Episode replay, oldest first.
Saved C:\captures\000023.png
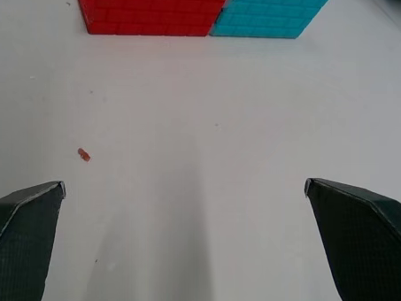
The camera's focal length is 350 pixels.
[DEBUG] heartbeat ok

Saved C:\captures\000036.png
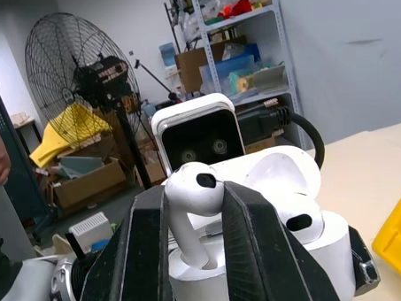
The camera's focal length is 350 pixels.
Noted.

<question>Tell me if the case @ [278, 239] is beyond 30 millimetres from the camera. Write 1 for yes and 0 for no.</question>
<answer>1</answer>
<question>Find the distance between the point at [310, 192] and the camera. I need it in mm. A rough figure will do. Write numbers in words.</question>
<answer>One hundred forty-one millimetres.</answer>
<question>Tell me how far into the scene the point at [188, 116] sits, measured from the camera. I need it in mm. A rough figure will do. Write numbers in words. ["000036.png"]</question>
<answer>One hundred eighty-seven millimetres.</answer>
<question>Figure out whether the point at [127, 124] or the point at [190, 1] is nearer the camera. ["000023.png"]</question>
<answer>The point at [127, 124].</answer>
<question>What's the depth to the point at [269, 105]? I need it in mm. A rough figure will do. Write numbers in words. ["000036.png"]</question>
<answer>Two hundred twenty millimetres.</answer>
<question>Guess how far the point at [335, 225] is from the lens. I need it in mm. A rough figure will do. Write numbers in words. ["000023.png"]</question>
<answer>Eighty-nine millimetres.</answer>
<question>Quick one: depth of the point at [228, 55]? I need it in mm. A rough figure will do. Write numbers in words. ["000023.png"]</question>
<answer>Two hundred thirty-two millimetres.</answer>
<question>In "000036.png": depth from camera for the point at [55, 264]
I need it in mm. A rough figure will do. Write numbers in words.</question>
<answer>Three hundred one millimetres.</answer>
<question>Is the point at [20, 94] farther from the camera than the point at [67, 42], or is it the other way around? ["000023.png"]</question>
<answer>The point at [67, 42].</answer>
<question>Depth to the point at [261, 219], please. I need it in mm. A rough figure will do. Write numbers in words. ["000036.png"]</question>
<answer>Seventy-five millimetres.</answer>
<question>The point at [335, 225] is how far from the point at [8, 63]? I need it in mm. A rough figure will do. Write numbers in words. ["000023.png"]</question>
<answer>One hundred fifty-five millimetres.</answer>
